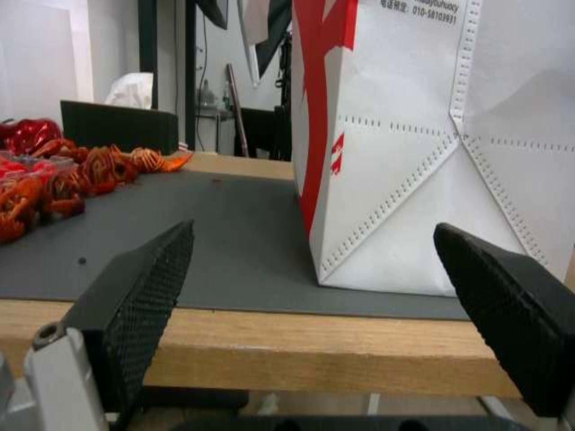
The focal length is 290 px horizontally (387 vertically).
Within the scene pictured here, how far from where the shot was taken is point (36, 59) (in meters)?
0.694

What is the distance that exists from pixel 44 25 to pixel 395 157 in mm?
862

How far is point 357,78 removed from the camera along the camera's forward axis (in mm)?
198

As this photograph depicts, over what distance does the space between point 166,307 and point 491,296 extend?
0.104 meters

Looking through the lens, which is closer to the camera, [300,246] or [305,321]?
[305,321]

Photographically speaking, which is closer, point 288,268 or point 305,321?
point 305,321

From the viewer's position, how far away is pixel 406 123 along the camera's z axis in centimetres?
20.7

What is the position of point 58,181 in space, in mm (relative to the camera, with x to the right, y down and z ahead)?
(-240, -25, 299)

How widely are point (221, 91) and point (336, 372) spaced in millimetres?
2711

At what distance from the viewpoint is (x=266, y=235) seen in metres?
0.299

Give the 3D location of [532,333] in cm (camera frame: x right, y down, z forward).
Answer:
(6.3, 2.4, 7.4)

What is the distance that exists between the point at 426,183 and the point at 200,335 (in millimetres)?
175

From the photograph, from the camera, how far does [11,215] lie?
228 millimetres

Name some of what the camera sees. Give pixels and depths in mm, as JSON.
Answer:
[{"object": "bag", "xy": [419, 149], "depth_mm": 211}]

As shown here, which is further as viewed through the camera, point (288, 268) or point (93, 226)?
point (93, 226)

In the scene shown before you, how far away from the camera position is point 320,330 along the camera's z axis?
17.5 centimetres

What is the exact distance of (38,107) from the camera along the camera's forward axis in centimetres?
71.8

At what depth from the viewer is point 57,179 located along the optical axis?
0.979 ft
